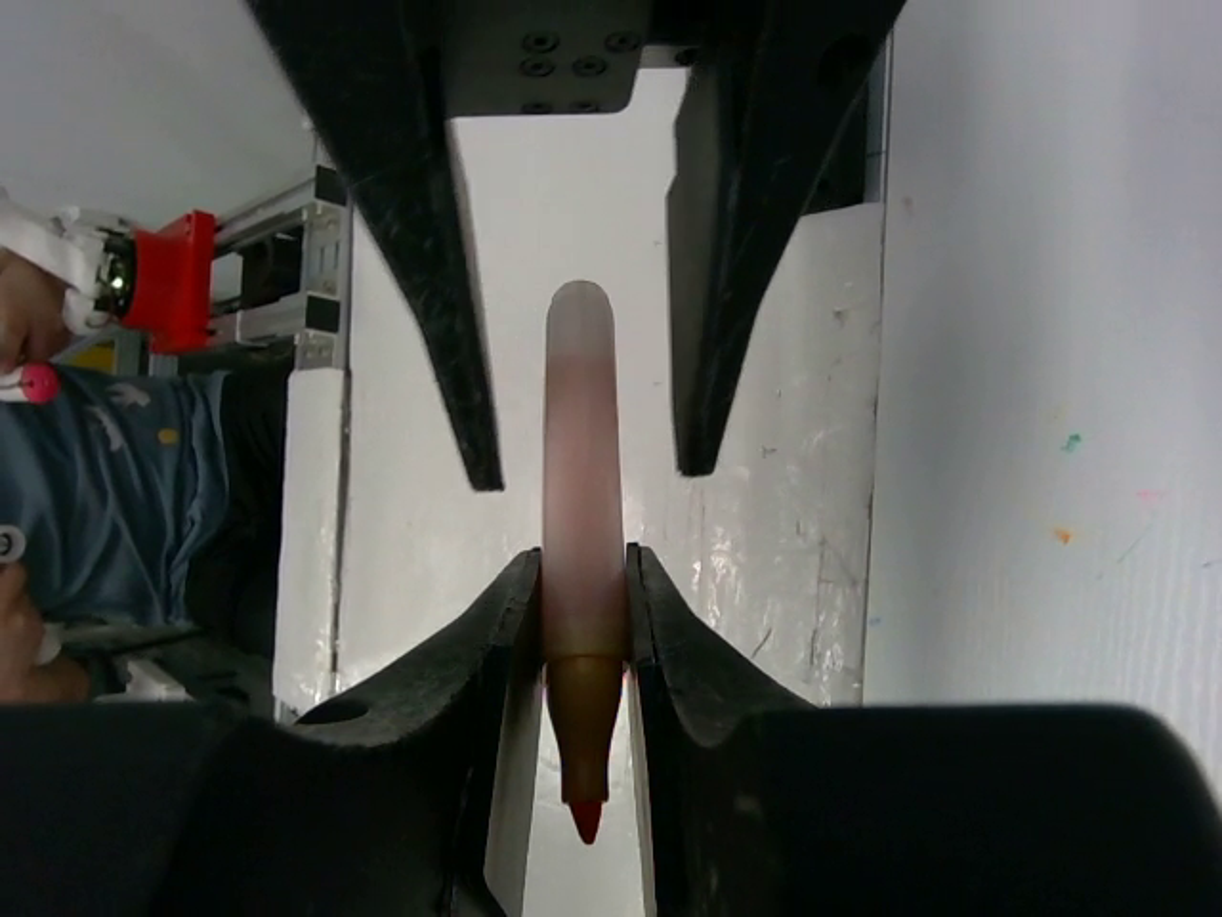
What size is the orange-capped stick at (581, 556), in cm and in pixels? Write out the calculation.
True size: about 10.4 cm
Edges: (568, 285), (595, 831)
Apparent size = sqrt((595 - 568)^2 + (831 - 285)^2) = 547 px
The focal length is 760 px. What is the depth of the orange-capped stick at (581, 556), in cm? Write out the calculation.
Depth = focal length * true size / apparent size = 760 * 10.4 / 547 = 14.4 cm
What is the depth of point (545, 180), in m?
0.484
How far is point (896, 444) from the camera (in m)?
0.316
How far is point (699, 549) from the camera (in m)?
0.383
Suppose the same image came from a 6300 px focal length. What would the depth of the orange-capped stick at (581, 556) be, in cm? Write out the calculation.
Depth = focal length * true size / apparent size = 6300 * 10.4 / 547 = 119.8 cm
